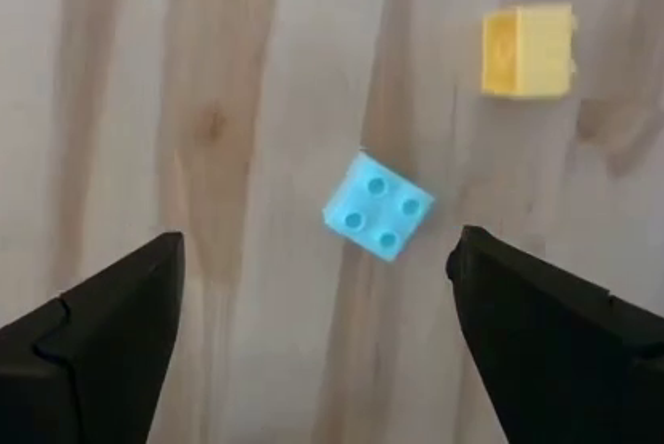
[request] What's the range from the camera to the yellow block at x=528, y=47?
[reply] 185 mm
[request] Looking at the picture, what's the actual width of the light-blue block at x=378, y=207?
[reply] 34 mm
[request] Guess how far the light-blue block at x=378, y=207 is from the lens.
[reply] 206 mm
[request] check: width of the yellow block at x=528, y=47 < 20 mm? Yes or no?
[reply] no
